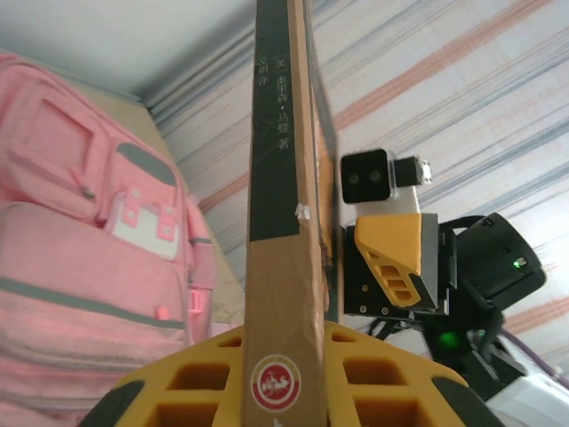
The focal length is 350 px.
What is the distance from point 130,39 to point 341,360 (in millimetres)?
736

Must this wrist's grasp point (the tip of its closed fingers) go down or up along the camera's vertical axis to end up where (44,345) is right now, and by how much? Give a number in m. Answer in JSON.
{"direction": "down", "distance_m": 0.066}

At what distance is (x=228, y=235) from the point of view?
0.79m

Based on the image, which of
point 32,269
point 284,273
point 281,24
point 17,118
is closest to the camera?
point 284,273

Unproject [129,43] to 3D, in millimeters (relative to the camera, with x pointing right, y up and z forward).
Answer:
(-288, 323, 655)

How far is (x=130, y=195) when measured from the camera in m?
0.45

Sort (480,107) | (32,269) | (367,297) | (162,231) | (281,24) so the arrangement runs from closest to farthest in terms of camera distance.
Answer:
(281,24) < (367,297) < (32,269) < (162,231) < (480,107)

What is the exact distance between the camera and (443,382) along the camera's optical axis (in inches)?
2.42

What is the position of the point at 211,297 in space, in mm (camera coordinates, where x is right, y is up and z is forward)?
(-110, -131, 546)

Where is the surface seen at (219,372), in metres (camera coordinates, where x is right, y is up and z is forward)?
(-0.013, -0.033, 0.072)

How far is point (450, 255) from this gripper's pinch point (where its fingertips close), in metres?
0.18

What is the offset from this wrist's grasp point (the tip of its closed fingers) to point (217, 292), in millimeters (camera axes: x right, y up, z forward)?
(-119, -109, 545)

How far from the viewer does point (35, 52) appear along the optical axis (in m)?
0.56

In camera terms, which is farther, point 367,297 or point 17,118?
point 17,118

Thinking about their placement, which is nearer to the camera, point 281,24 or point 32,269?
point 281,24

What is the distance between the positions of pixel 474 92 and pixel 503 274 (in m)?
0.52

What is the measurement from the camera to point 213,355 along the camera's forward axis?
0.07 metres

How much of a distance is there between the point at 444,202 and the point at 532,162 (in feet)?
0.55

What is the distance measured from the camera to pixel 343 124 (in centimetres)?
70.9

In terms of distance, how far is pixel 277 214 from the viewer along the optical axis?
0.07 meters

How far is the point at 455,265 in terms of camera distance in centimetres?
24.5

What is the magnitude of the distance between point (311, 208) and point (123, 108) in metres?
0.72

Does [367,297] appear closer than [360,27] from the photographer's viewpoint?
Yes

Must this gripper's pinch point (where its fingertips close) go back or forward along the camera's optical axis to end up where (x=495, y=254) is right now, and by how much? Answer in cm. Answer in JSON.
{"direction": "forward", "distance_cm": 16.1}

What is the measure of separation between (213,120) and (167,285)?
0.45 meters

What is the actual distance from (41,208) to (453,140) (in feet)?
2.20

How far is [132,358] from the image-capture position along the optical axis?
327 millimetres
